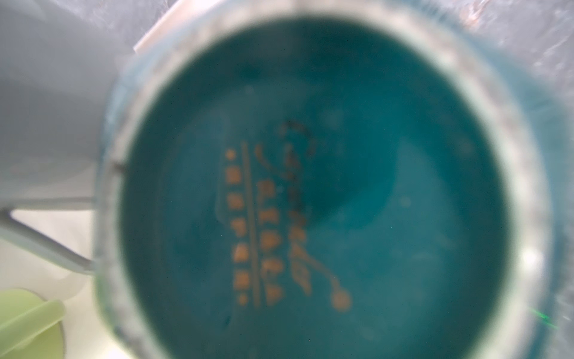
Input: How far does the camera sit from pixel <64, 344>?
(A) 90 mm
(B) 148 mm
Output: B
Input: How far does the camera sit from pixel <76, 323>?
(A) 73 mm
(B) 148 mm
Output: B
Input: How far does the camera sit from pixel <250, 330>?
(A) 114 mm
(B) 202 mm
(C) 64 mm
(D) 36 mm
Output: C
